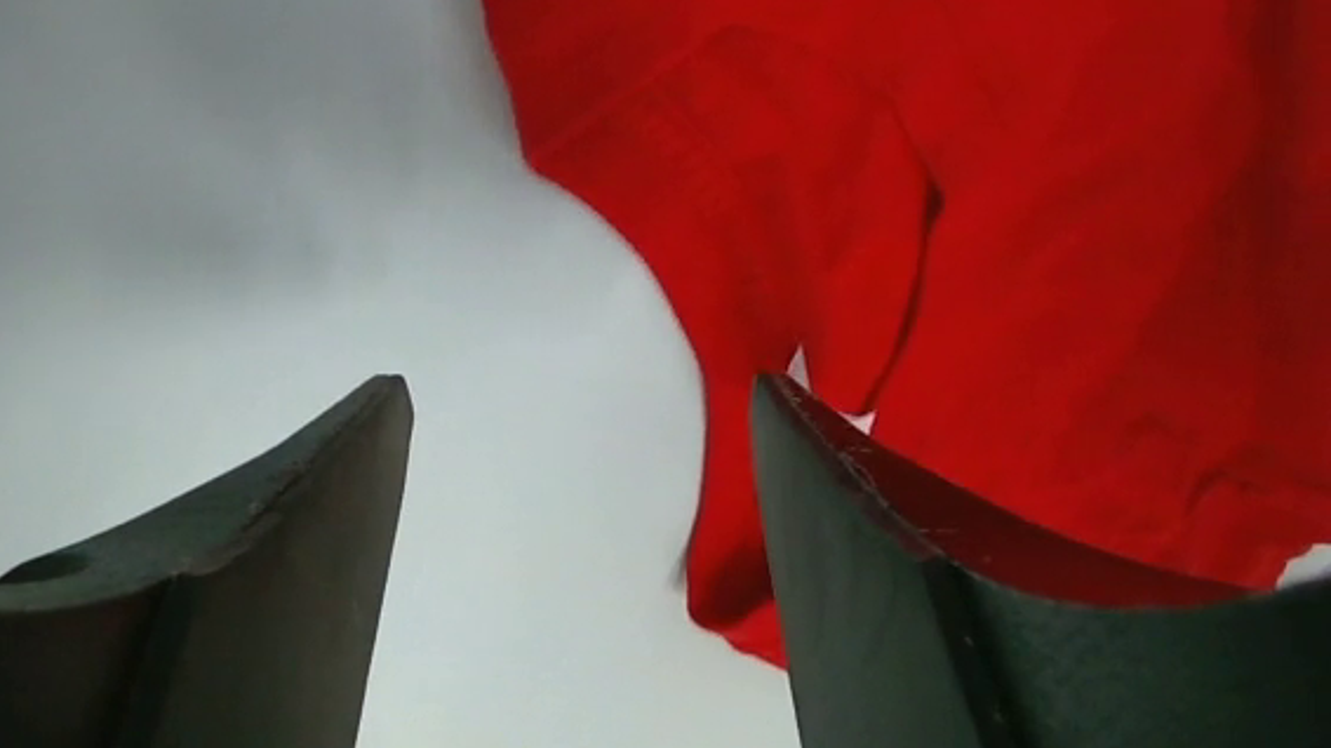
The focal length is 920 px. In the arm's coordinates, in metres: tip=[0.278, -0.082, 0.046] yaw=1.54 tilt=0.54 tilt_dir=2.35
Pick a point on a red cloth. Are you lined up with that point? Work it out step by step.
Red cloth: at (920, 27)
Going straight down, the gripper lands at: (496, 280)
Offset right in the image ≈ 0.085 m
Offset up in the image ≈ 0.045 m
Image right, in the arm's axes = (cos(yaw), sin(yaw)) = (cos(1.54), sin(1.54)) = (0.031, 1.000)
Image up, in the arm's axes = (-sin(yaw), cos(yaw)) = (-1.000, 0.031)
Move = offset right · image right + offset up · image up = 0.085 · (0.031, 1.000) + 0.045 · (-1.000, 0.031) = (-0.042, 0.086) m
Goal = tip + move = (0.278, -0.082) + (-0.042, 0.086) = (0.236, 0.004) m
Length of the move = √((-0.042)² + 0.086²) = 0.096 m
Lined up (within 0.02 m)? 0.096 ≥ 0.02, so no
